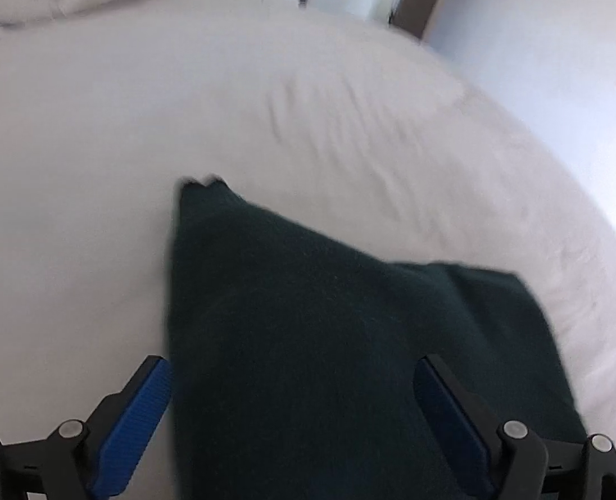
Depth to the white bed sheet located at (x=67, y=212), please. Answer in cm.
The white bed sheet located at (x=67, y=212) sits about 20.4 cm away.
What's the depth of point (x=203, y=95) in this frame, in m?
I'd say 0.367 m.
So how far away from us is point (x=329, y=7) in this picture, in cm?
248.5 cm or so.
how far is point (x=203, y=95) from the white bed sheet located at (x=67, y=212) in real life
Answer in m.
That's roughly 0.230 m.
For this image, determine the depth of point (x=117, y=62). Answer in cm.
I'd say 39.7 cm.
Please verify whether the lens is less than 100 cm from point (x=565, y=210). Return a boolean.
true
